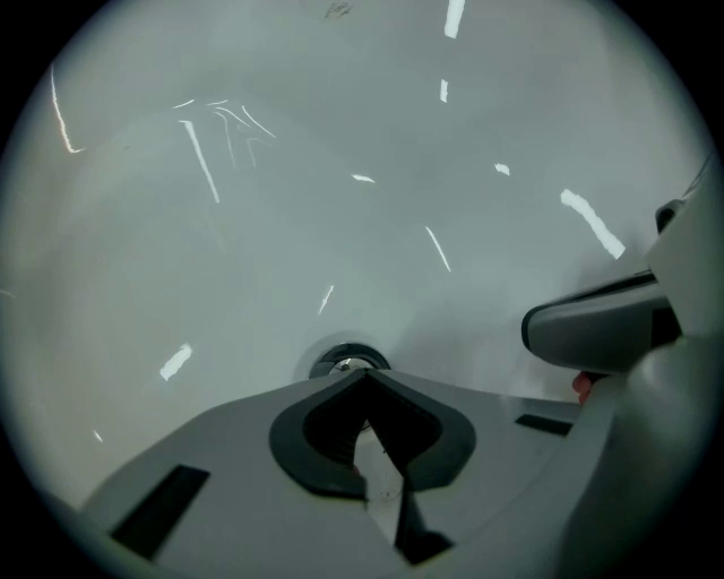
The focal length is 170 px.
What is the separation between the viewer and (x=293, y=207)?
0.143 metres

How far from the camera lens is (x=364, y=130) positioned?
15.5cm

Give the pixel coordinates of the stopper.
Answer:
(345, 362)

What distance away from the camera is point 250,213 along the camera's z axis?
133mm

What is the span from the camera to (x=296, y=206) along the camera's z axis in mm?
144

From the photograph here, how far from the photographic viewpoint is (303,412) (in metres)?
0.059

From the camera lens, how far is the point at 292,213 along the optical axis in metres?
0.141

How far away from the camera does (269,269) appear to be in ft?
0.416

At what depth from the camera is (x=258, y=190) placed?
0.460ft
